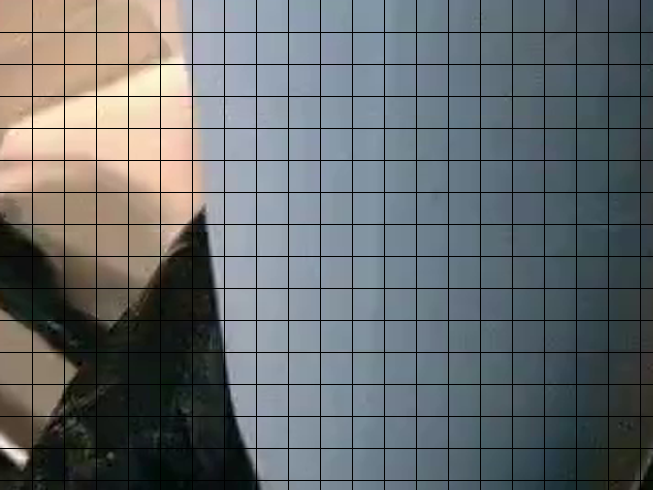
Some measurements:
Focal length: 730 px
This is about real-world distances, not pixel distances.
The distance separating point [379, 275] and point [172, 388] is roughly 27 mm.
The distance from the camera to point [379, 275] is 53 mm.
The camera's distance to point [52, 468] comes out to 64 mm.
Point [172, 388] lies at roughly 70 mm from the camera.
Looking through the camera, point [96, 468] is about 64 mm away.
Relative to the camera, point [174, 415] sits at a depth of 68 mm.
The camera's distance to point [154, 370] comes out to 71 mm.
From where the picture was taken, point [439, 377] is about 57 mm away.
